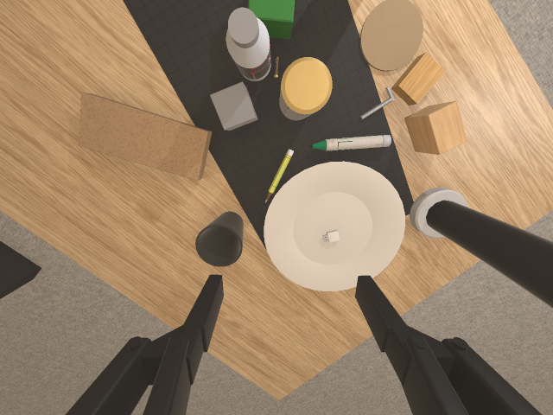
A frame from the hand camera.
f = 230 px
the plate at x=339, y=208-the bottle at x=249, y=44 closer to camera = the bottle
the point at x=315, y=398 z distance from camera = 1.65 m
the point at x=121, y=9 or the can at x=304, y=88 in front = the can at x=304, y=88
